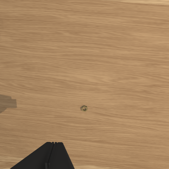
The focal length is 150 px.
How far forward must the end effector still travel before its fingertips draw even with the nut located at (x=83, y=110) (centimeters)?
21.1 cm
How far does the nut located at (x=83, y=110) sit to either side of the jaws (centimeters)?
Right: 2.6 cm
